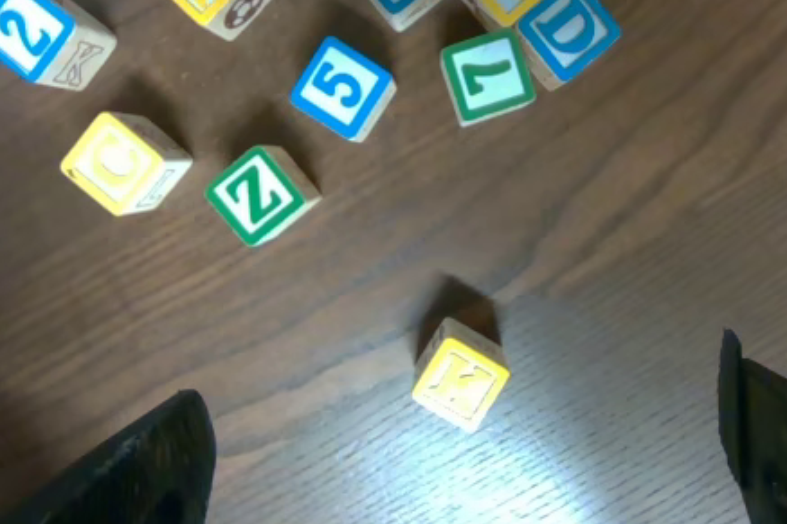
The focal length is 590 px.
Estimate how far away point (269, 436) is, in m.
0.27
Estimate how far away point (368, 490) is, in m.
0.27
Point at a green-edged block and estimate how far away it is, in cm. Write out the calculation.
Position in the image: (483, 63)
Opposite edges: (474, 38), (500, 114)
Size in the image = √((500 - 474)² + (114 - 38)²) = 80 px
Physical size ≈ 3.1 cm
Distance = focal length · physical size / size in the image = 590 · 3.1 / 80 = 22.9 cm
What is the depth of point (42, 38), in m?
0.22
